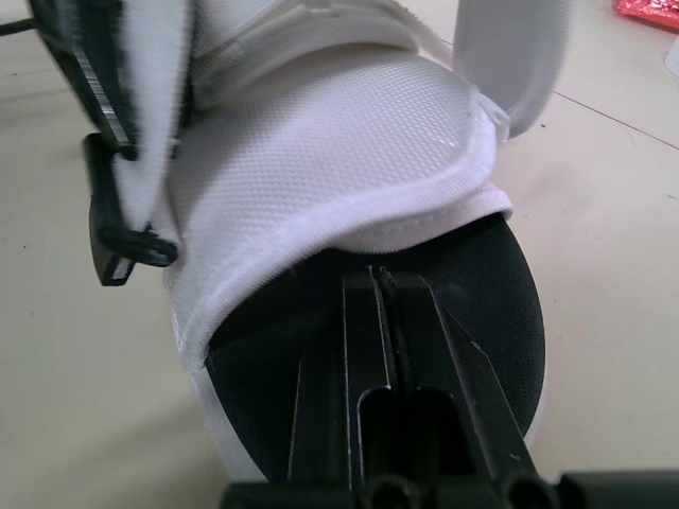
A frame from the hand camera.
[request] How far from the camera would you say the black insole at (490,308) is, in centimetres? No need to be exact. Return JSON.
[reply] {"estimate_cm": 11}
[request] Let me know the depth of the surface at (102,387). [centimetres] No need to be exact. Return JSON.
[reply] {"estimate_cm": 10}
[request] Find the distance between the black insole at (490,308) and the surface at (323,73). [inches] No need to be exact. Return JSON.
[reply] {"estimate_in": 3}
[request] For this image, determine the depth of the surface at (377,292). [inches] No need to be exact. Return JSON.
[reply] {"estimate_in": 3}
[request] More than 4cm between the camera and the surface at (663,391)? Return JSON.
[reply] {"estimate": true}
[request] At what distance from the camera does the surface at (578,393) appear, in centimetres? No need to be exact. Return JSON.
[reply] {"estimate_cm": 10}
